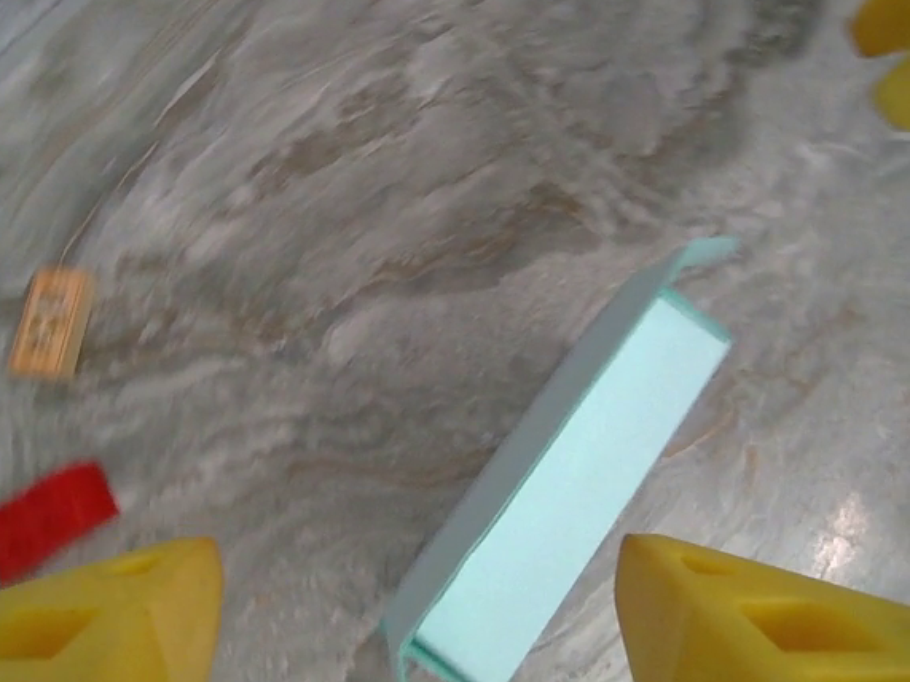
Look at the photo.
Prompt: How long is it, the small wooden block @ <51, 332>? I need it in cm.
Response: Approximately 6 cm.

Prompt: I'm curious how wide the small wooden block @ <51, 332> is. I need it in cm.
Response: It measures about 3 cm.

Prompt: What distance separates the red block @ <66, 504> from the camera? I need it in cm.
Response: Depth: 30 cm.

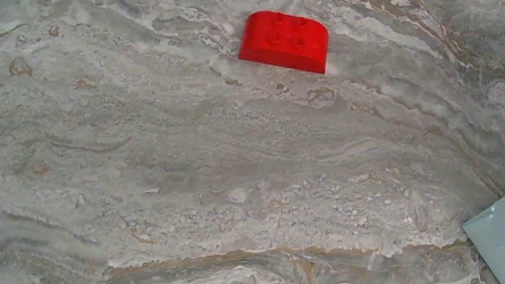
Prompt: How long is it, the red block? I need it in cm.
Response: Approximately 6 cm.

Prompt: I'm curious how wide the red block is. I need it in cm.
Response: It measures about 4 cm.

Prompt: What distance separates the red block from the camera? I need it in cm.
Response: Depth: 31 cm.

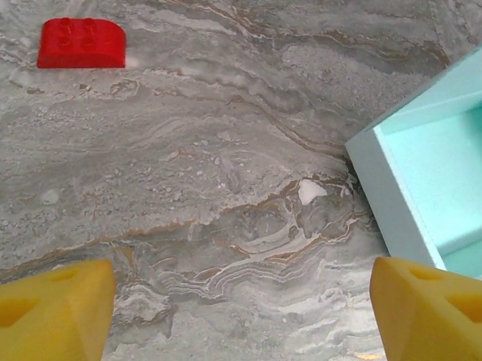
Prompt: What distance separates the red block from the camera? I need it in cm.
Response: Depth: 25 cm.

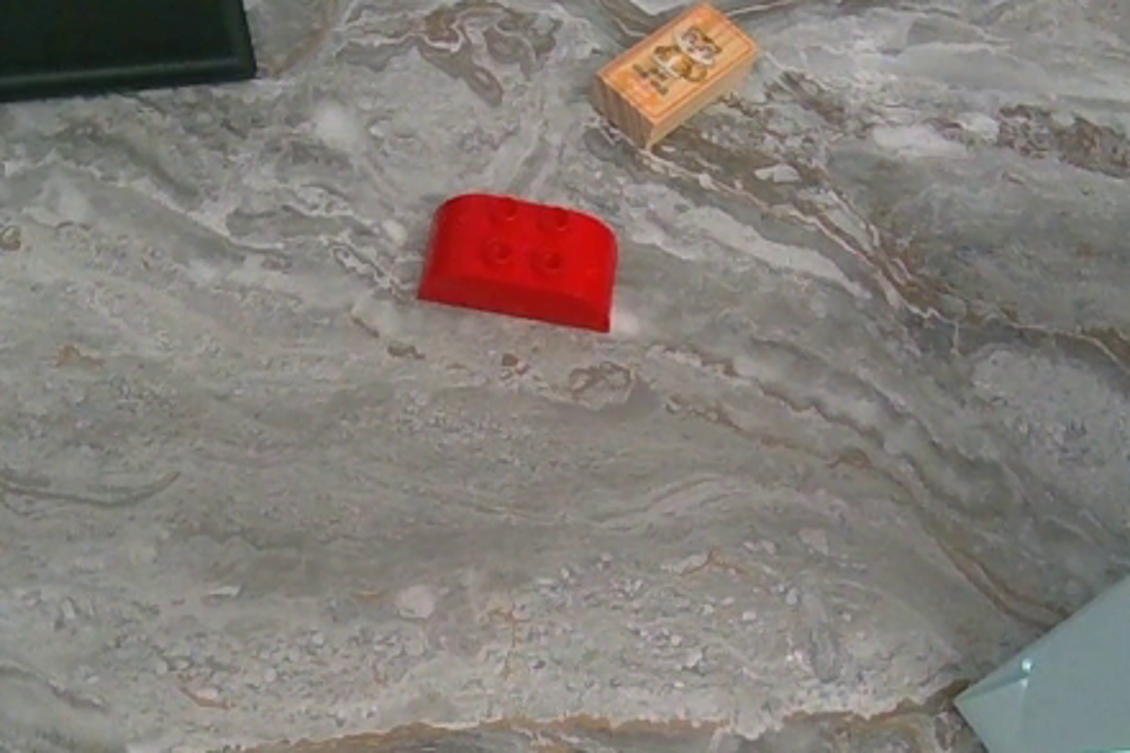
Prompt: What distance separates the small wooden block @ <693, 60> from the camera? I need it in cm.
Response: Depth: 36 cm.

